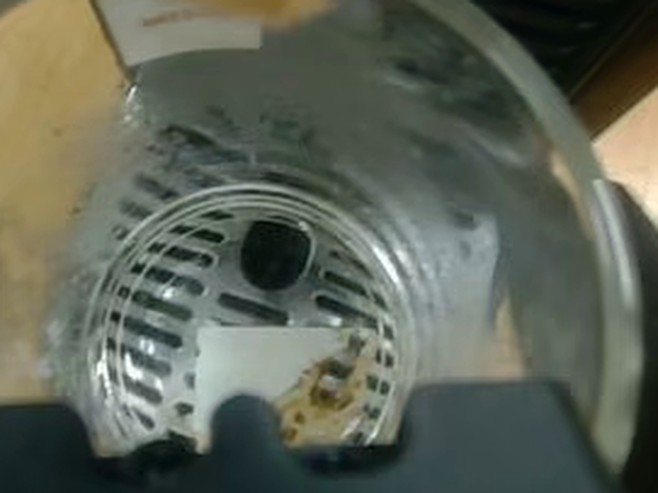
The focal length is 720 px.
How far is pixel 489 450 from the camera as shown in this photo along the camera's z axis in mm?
54

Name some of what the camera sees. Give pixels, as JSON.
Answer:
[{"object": "clear glass", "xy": [222, 251]}]

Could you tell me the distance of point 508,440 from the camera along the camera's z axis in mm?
54

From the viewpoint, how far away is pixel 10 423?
5.3cm

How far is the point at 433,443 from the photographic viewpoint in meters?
0.054

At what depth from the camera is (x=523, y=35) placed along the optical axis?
0.312 feet

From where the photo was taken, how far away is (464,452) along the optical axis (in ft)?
0.175

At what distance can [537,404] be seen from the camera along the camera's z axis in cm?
5.7
